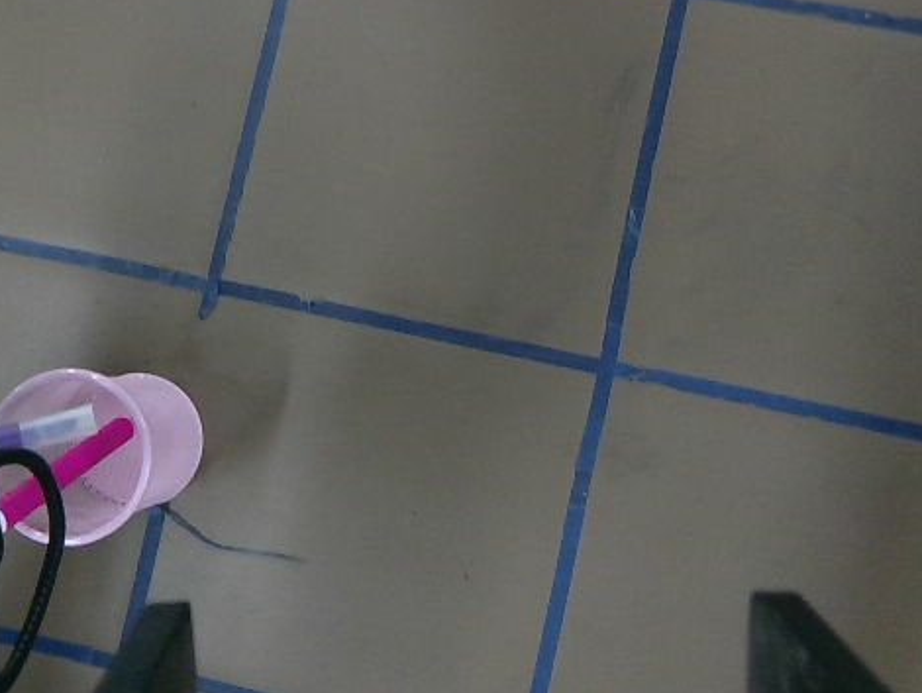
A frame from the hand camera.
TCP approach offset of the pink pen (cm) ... 32
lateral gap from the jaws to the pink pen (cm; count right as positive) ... -18
